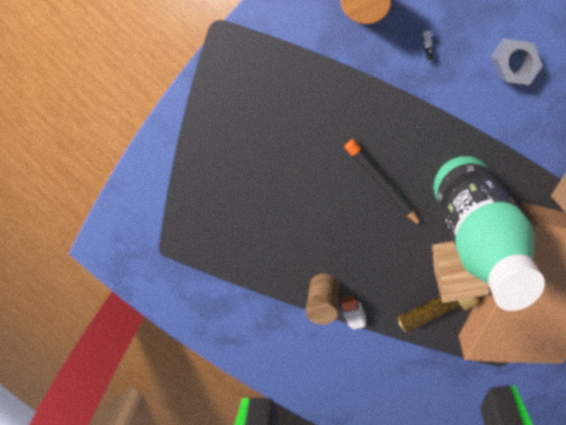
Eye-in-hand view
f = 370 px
How far is the cylinder at (366, 0) from the end of the gripper fingers? No need to be exact. Tell me briefly.

I estimate 22 cm.

Quick check: fingertips to the bottle, along the approach axis, how far? No need to be exact. Tell me briefly.

It's 11 cm.

In a straight line, how far is the bolt at (432, 311) from the fingertips? No need to be exact. Tell me briefly.

26 cm from the fingertips.

how far the bolt at (427, 44) from gripper fingers
No need to be exact. Tell me briefly.

roughly 24 cm

Is the gap between the fingertips and the block at (455, 275) smaller than 50 cm? (Y/N)

Y.

how far the cylinder at (322, 300) from gripper fingers
No need to be exact. Tell me briefly.

Looks like 22 cm.

Is my end effector aligned on the bottle inside 3.1 cm? (Y/N)

N.

Is the nut right of the gripper or left of it? Tell me briefly.

The nut? right.

